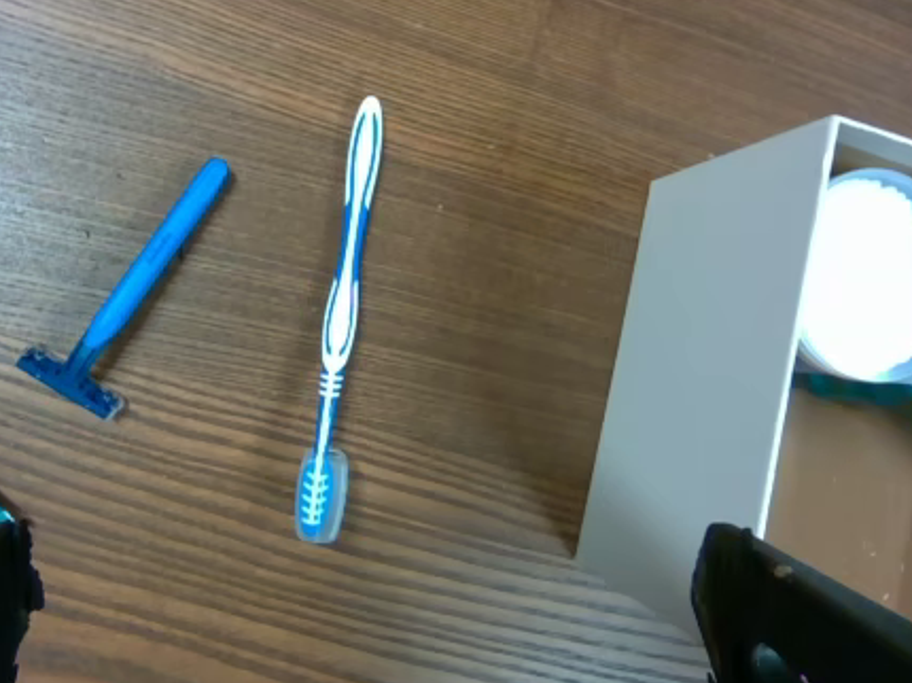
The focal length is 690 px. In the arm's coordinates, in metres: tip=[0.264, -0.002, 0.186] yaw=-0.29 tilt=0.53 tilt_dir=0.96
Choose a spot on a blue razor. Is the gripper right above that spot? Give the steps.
Blue razor: at (66, 376)
Spot straight below the gripper: (276, 415)
Gap right in the image: about -0.081 m
Gap up in the image: about 0.017 m
Image right, in the arm's axes = (cos(yaw), sin(yaw)) = (cos(-0.29), sin(-0.29)) = (0.958, -0.286)
Image up, in the arm's axes = (-sin(yaw), cos(yaw)) = (0.286, 0.958)
Move = gap right * image right + gap up * image up = -0.081 * (0.958, -0.286) + 0.017 * (0.286, 0.958) = (-0.073, 0.039) m
New position = tip + move = (0.264, -0.002) + (-0.073, 0.039) = (0.191, 0.037) m
Distance to move = sqrt((-0.073)^2 + 0.039^2) = 0.083 m
Lined up (within 0.02 m)? 0.083 >= 0.02, so no
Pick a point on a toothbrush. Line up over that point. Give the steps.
Toothbrush: at (321, 482)
Spot straight below the gripper: (276, 415)
Gap right in the image: about 0.017 m
Gap up in the image: about -0.024 m
Image right, in the arm's axes = (cos(yaw), sin(yaw)) = (cos(-0.29), sin(-0.29)) = (0.958, -0.286)
Image up, in the arm's axes = (-sin(yaw), cos(yaw)) = (0.286, 0.958)
Move = gap right * image right + gap up * image up = 0.017 * (0.958, -0.286) + (-0.024) * (0.286, 0.958) = (0.009, -0.028) m
New position = tip + move = (0.264, -0.002) + (0.009, -0.028) = (0.273, -0.030) m
Distance to move = sqrt(0.009^2 + (-0.028)^2) = 0.029 m
Lined up before moving (within 0.02 m)? 0.029 >= 0.02, so no
